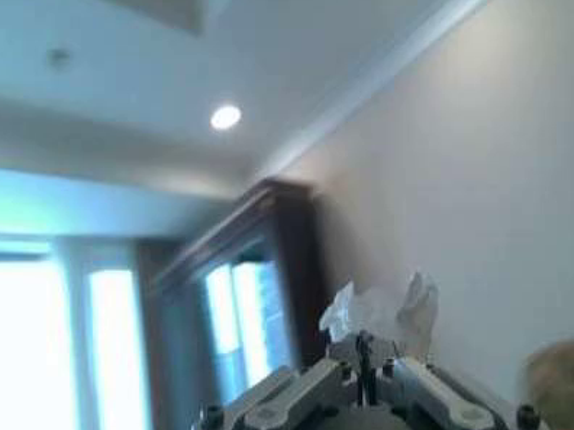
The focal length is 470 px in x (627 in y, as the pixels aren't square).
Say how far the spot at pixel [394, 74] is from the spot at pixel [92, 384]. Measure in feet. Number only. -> 9.0
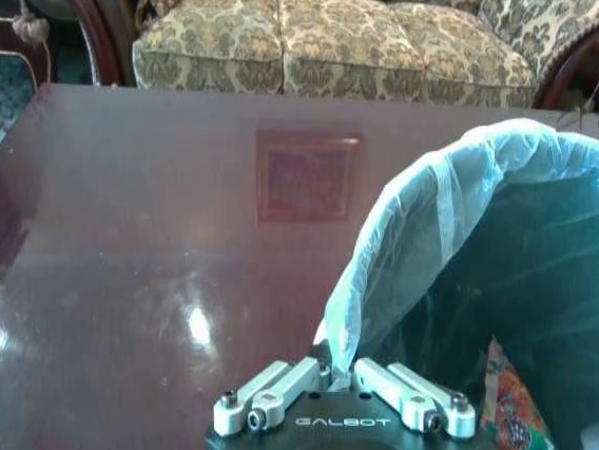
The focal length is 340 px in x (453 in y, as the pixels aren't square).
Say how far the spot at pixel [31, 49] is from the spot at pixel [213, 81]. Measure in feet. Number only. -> 2.2
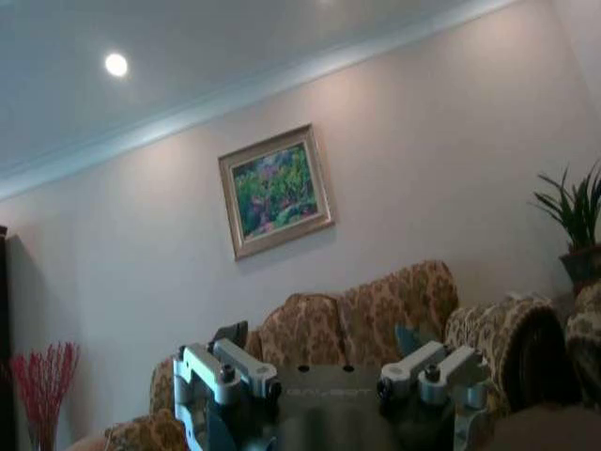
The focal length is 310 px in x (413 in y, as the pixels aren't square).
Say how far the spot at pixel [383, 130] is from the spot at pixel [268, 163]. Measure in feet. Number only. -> 3.1
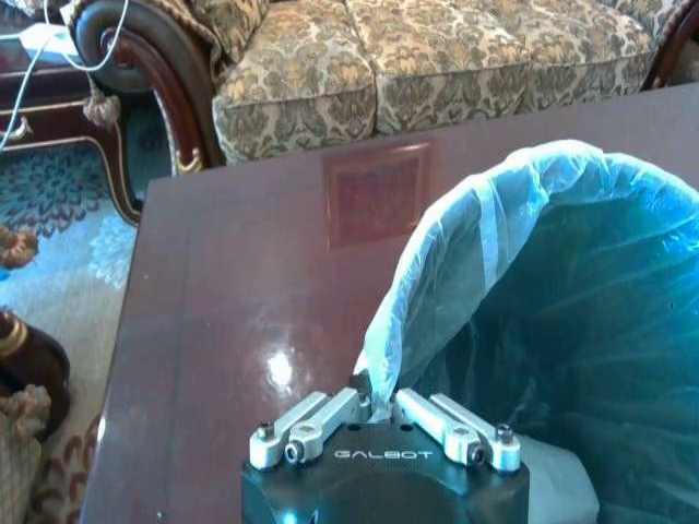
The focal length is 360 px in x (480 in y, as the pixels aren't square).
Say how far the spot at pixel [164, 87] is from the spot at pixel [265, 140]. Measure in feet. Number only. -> 1.0
